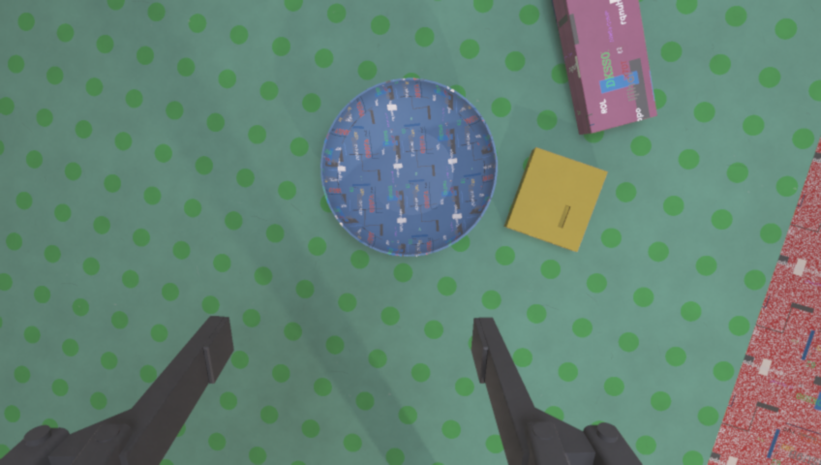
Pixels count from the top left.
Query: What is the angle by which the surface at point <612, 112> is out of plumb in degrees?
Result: 81 deg.
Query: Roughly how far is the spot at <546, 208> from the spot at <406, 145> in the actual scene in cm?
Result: 17.1 centimetres.
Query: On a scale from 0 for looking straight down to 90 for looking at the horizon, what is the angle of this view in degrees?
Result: 5 deg.
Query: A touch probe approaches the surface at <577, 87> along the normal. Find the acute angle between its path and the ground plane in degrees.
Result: 1 deg.
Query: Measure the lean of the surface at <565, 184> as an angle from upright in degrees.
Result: 90 deg.
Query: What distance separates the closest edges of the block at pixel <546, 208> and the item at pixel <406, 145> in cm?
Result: 3.4 centimetres.
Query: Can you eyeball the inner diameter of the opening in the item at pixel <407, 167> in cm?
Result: 17.9 centimetres.
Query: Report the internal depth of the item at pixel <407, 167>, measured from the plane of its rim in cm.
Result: 5.1 centimetres.
